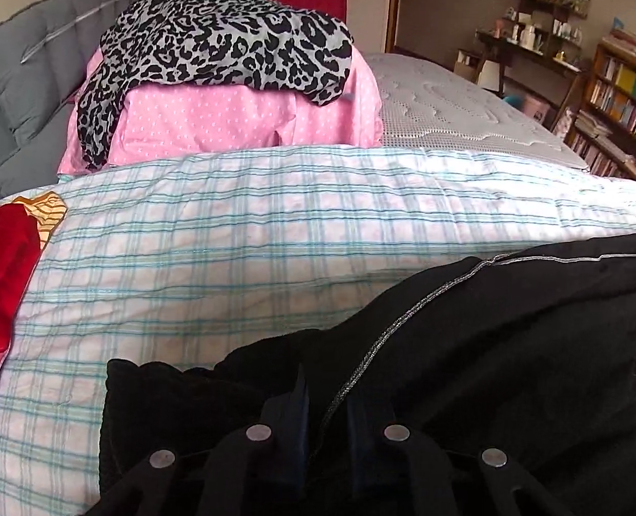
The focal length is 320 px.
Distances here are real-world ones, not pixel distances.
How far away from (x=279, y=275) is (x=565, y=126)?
106.98 inches

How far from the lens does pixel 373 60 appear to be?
5.898 ft

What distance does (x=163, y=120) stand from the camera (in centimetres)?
56.0

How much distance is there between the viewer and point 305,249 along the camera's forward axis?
265 millimetres

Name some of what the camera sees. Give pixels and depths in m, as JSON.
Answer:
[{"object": "leopard-print garment", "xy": [228, 40], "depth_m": 0.518}, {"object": "pink dotted cloth", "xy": [239, 117], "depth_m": 0.609}]

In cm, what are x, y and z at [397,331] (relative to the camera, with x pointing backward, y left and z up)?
(-14.7, -3.9, -3.6)

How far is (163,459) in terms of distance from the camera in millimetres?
58

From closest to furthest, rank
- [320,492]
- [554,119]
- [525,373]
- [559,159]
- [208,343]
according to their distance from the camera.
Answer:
[320,492], [525,373], [208,343], [559,159], [554,119]

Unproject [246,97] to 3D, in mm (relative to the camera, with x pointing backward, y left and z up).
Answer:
(-590, 151, 341)

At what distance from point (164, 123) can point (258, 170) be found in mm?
405

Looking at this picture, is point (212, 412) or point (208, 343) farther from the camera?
point (208, 343)

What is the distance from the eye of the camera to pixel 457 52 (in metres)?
3.006

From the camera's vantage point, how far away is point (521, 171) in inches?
13.95

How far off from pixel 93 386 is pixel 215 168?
24.4 centimetres

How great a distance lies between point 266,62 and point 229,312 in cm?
55.1

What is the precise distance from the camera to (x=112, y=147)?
0.533 metres

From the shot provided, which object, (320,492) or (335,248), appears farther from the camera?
(335,248)

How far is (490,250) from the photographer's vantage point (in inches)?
11.26
